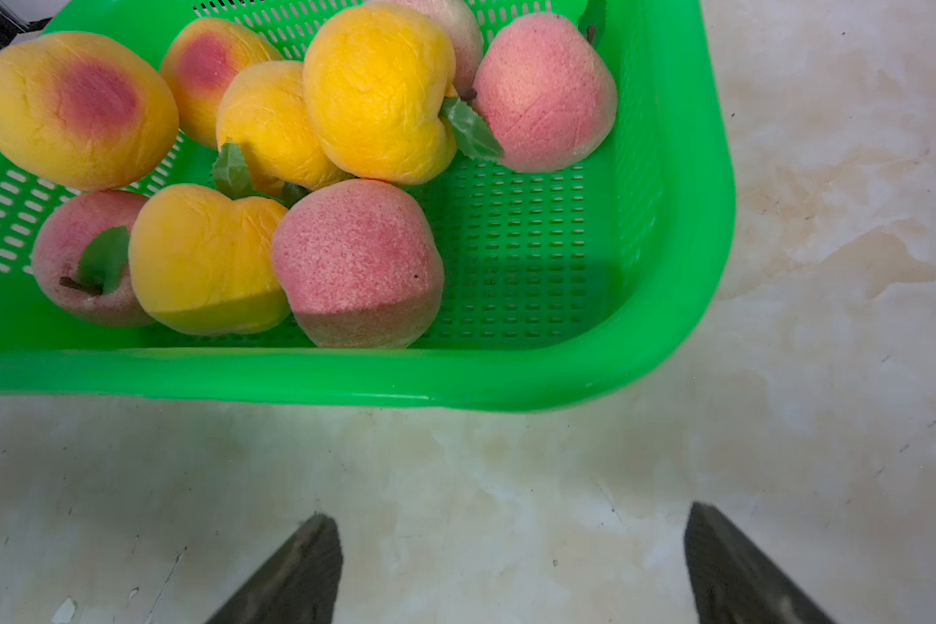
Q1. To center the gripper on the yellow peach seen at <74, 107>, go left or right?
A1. left

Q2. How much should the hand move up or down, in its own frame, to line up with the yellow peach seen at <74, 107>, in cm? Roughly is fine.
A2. 6 cm up

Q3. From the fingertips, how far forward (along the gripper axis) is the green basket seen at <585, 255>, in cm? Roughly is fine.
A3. roughly 16 cm

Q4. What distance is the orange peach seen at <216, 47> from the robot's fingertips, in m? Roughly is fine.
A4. roughly 0.31 m

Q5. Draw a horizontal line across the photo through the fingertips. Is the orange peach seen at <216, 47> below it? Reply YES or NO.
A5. NO

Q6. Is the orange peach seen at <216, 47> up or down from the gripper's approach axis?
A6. up

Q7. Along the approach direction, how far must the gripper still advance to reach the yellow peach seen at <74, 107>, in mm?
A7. roughly 163 mm

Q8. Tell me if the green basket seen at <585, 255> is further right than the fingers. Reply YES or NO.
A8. YES

